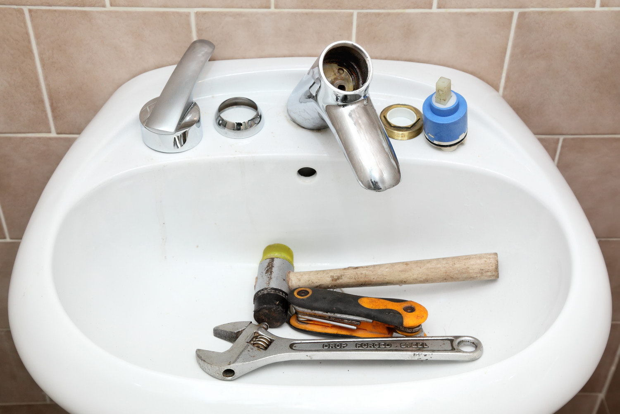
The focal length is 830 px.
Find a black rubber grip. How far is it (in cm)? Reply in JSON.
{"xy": [343, 304], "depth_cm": 75.2}
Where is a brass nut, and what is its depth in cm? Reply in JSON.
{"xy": [401, 129], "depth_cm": 81.2}
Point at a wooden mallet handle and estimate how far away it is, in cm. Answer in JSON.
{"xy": [400, 272], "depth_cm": 78.3}
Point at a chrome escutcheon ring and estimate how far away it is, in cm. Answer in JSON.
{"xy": [239, 126], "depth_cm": 80.8}
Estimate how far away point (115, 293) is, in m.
0.769
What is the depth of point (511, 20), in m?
0.850
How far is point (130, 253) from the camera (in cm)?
80.7
